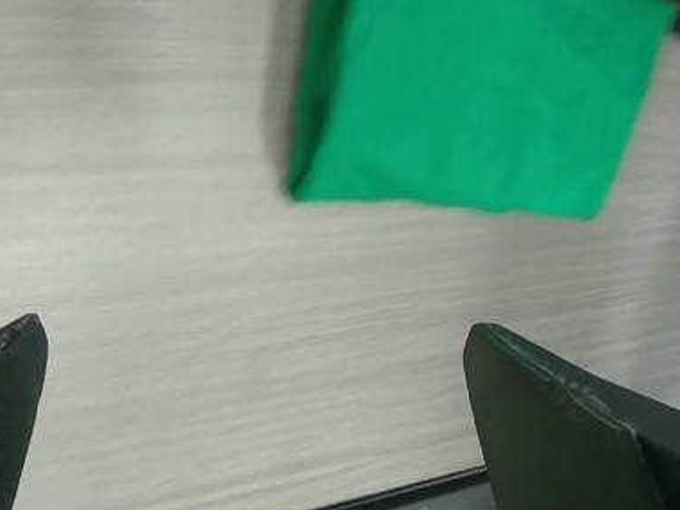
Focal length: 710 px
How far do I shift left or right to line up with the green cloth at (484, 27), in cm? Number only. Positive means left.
-10.6
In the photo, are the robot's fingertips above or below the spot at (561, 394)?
above
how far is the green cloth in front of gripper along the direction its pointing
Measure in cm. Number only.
21.7
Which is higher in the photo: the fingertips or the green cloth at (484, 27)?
the green cloth at (484, 27)
